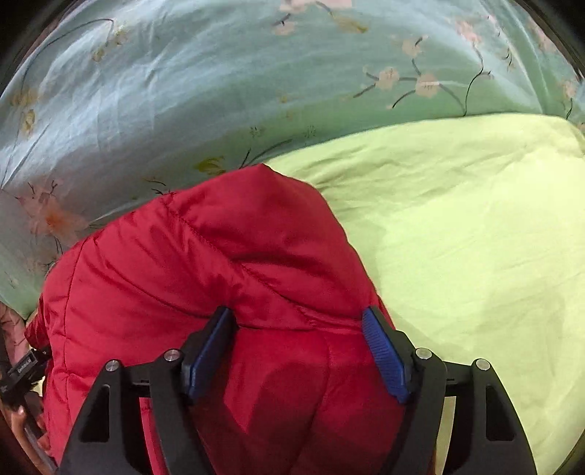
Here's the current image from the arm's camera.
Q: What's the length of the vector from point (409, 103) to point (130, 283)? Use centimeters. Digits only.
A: 24.5
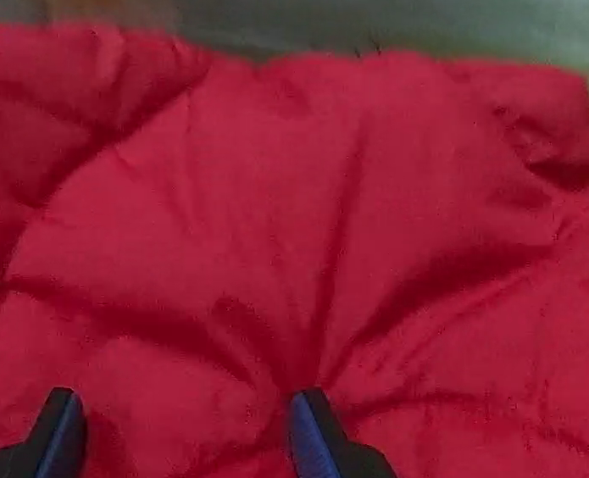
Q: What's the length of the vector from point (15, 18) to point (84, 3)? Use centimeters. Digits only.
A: 4.8
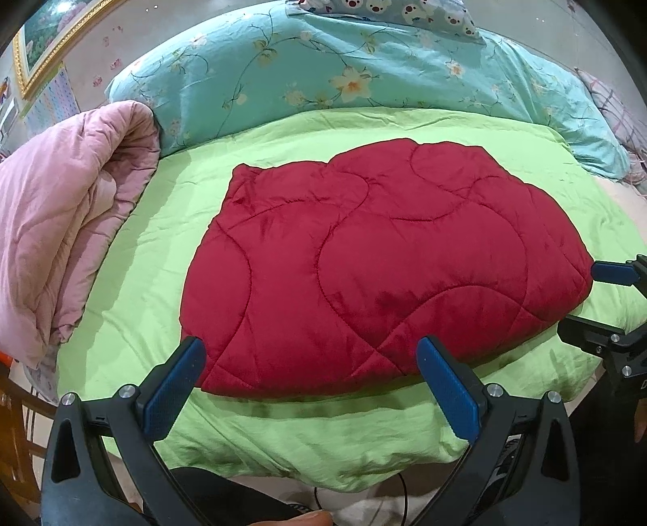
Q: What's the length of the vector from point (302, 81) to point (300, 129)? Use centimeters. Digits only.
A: 13.1
